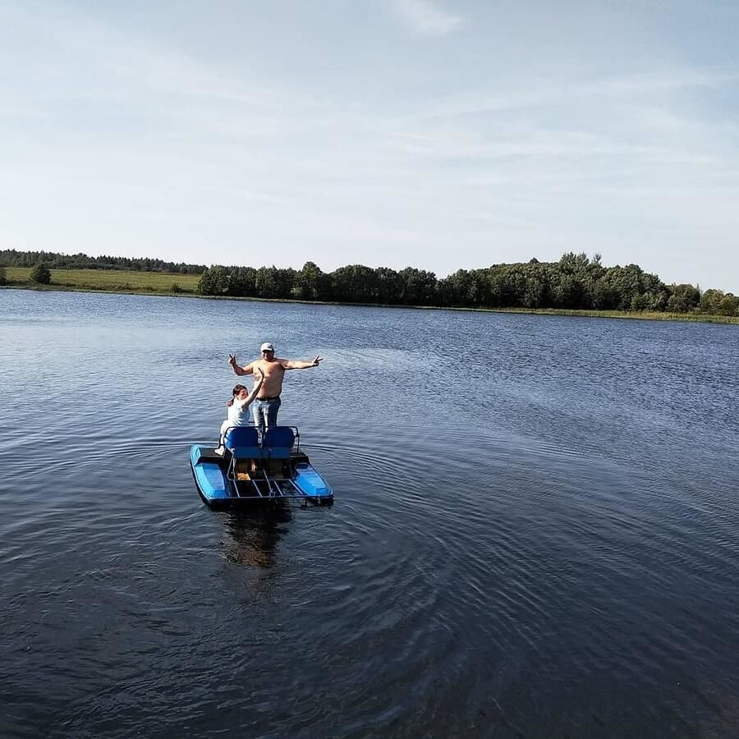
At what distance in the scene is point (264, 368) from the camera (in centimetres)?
1455

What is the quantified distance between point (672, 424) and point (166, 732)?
22004mm

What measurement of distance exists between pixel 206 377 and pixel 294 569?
20.0m

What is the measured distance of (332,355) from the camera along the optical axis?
41156 millimetres

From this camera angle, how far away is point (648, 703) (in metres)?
7.88

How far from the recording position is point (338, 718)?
7.17m

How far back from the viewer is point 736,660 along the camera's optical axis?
8922mm

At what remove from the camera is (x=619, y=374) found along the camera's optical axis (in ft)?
128

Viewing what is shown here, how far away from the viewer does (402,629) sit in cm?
901

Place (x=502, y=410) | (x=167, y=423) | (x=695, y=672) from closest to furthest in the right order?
1. (x=695, y=672)
2. (x=167, y=423)
3. (x=502, y=410)

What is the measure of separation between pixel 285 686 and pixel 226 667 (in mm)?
772

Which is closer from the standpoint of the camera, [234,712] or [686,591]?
[234,712]

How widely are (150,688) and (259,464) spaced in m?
6.76

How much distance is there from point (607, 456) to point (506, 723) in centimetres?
1311

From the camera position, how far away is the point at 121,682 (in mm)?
7484

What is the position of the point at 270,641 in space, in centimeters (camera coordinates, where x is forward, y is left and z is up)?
(853, 122, -336)

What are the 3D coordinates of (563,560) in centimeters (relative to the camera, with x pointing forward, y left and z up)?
(1171, -330, -324)

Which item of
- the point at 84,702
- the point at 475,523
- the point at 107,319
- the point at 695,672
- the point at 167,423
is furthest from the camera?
the point at 107,319

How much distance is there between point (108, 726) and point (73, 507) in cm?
645

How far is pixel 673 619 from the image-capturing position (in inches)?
390

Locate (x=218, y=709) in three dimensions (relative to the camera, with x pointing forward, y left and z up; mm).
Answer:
(7230, 1587, -3557)

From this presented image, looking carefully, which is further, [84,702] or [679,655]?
[679,655]
